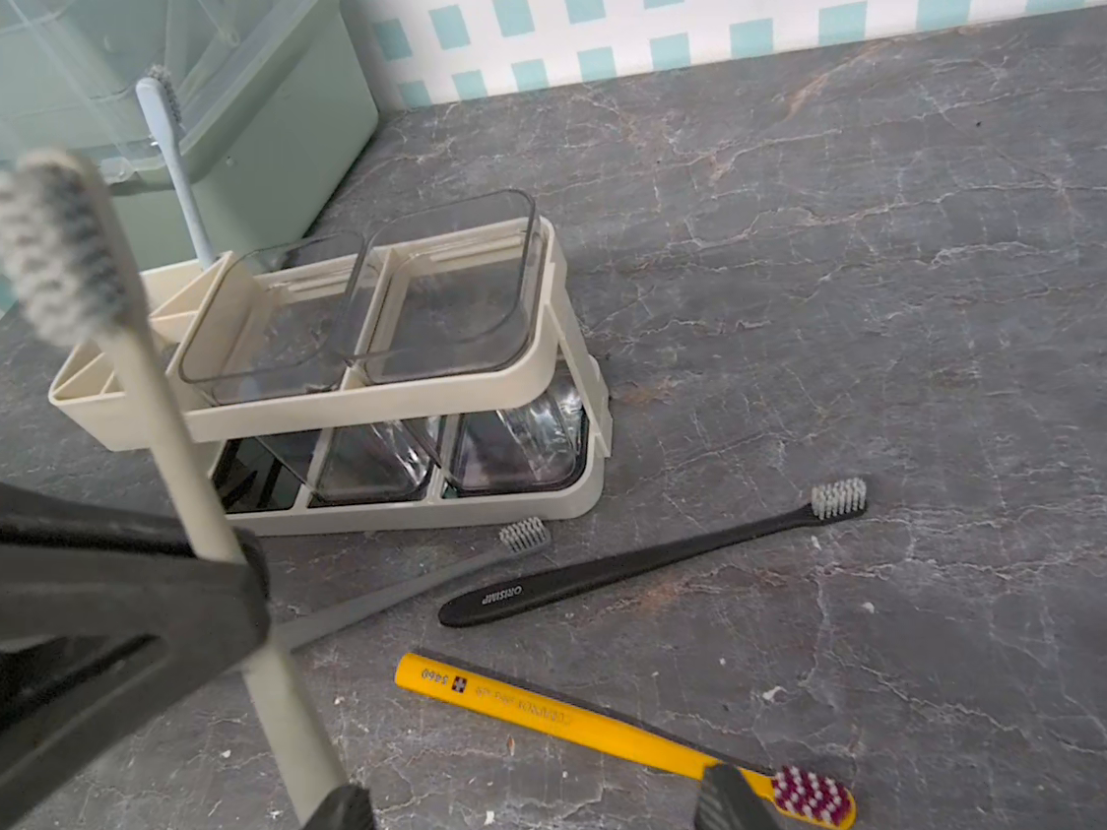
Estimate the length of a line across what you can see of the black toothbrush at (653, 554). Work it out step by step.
Physical size ~ 18.5 cm
Endpoints: (439, 617), (866, 492)
Size in pixels = sqrt((866 - 439)**2 + (617 - 492)**2) = 445 px
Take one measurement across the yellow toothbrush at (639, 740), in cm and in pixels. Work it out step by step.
Physical size ~ 17.9 cm
Endpoints: (401, 661), (855, 812)
Size in pixels = sqrt((855 - 401)**2 + (812 - 661)**2) = 478 px
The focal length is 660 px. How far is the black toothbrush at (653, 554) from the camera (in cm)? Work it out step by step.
Depth = focal length * physical size / size in pixels = 660 * 18.5 / 445 = 27.4 cm
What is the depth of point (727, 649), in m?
0.26
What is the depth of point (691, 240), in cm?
38.5
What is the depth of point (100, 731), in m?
0.11
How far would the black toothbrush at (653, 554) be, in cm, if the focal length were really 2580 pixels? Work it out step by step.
Depth = focal length * physical size / size in pixels = 2580 * 18.5 / 445 = 107.3 cm
